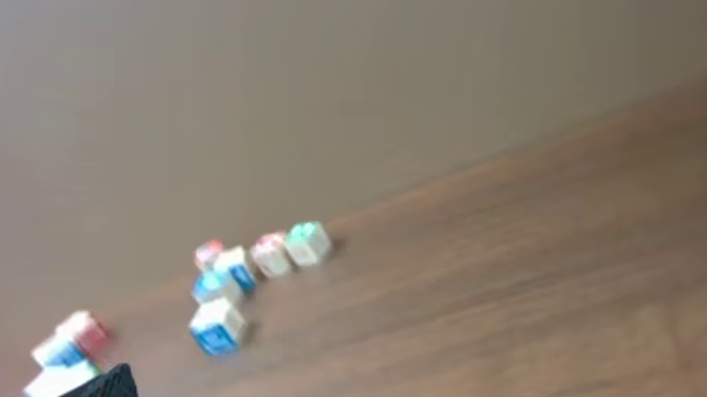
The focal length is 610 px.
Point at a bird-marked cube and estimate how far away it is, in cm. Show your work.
Pixel: (217, 323)
Edges: (189, 327), (244, 327)
Apparent size = 244 - 189 = 55 px
Actual size ≈ 4.4 cm
Distance = focal length * actual size / apparent size = 610 * 4.4 / 55 = 48.8 cm
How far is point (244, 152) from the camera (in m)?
0.65
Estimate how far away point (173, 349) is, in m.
0.56
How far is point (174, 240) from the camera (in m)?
0.69
